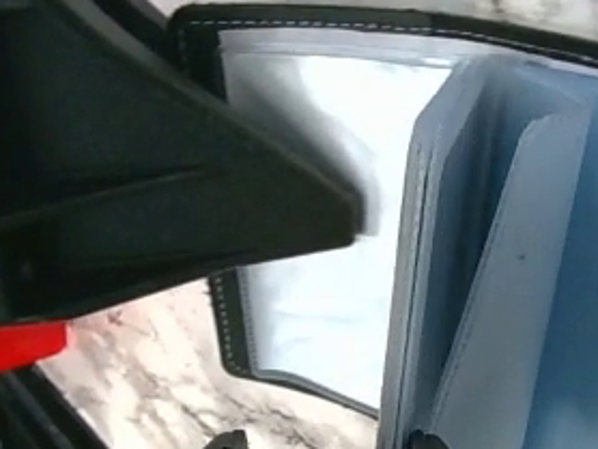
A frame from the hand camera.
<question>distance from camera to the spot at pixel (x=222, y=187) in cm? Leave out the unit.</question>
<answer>18.3</answer>
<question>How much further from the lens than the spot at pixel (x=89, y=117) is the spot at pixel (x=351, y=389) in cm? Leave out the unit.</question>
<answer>6.0</answer>
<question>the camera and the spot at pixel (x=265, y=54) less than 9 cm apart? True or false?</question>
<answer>False</answer>
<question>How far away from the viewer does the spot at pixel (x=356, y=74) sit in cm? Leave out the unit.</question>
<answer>18.9</answer>
